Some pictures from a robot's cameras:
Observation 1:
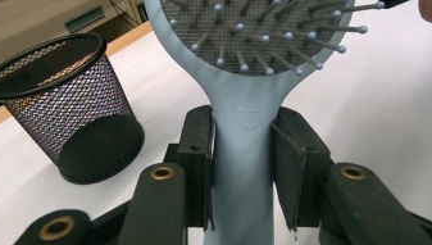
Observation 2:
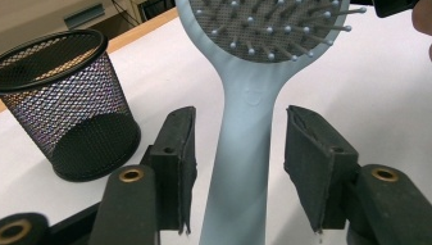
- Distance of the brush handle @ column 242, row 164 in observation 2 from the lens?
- The brush handle @ column 242, row 164 in observation 2 sits about 3.5 in away.
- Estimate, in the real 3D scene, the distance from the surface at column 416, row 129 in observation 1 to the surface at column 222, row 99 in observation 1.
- That's roughly 7.7 in.
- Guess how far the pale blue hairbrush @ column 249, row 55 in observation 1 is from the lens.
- The depth is 3.3 in.
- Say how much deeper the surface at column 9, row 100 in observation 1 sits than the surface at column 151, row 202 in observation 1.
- The surface at column 9, row 100 in observation 1 is farther by 4.4 in.
